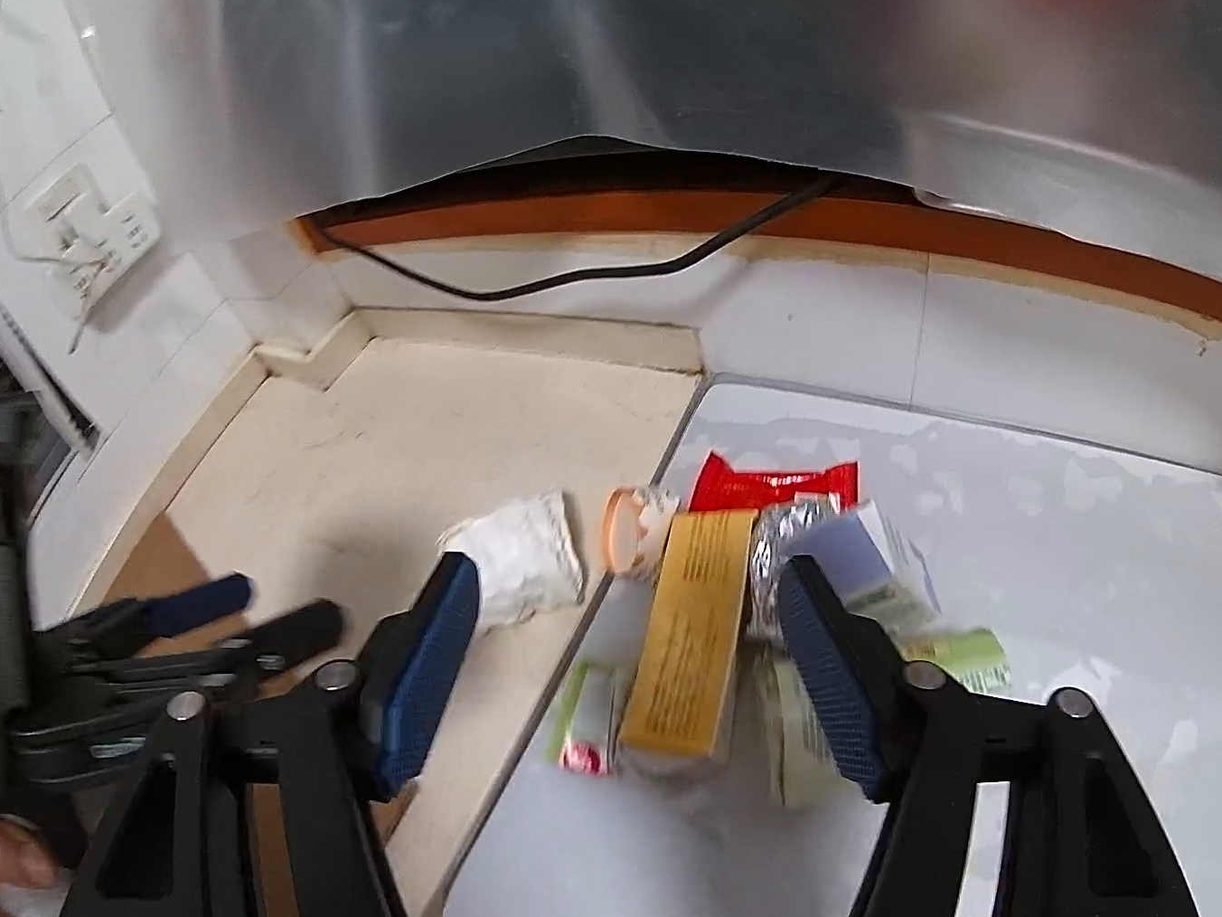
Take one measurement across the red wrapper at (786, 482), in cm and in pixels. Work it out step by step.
Physical size ≈ 9.7 cm
Endpoints: (696, 482), (857, 482)
Size in the image = 857 − 696 = 161 px
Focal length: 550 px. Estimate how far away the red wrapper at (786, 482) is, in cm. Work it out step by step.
Depth = focal length × physical size ÷ size in the image = 550 × 9.7 ÷ 161 = 33.1 cm
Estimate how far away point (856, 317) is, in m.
0.313
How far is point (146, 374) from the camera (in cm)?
51.7
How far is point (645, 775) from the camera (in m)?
0.231
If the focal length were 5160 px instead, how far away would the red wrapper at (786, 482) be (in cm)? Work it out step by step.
Depth = focal length × physical size ÷ size in the image = 5160 × 9.7 ÷ 161 = 310.9 cm
